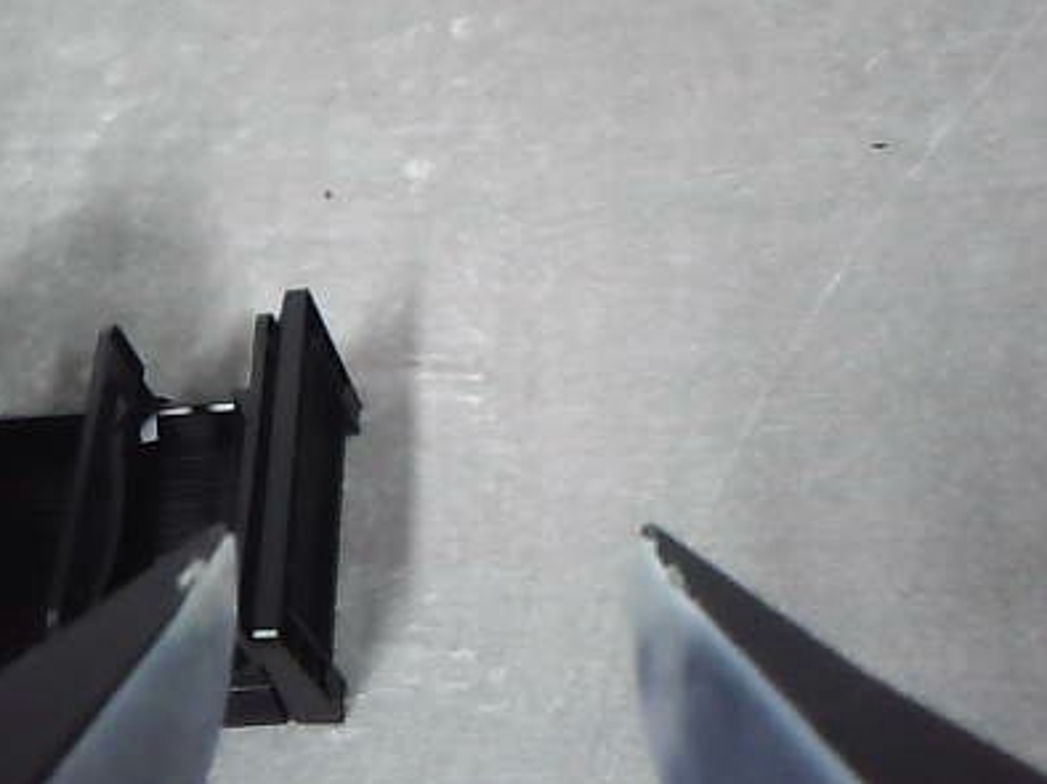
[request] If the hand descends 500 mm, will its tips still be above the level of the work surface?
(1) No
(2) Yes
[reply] (1) No
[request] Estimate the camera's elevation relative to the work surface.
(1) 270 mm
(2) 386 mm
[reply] (2) 386 mm
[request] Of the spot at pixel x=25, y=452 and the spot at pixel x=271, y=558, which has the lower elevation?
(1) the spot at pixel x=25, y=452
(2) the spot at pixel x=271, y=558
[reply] (1) the spot at pixel x=25, y=452
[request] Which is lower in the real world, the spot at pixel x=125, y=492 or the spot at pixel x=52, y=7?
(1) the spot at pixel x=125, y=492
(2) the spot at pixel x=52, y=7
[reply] (2) the spot at pixel x=52, y=7
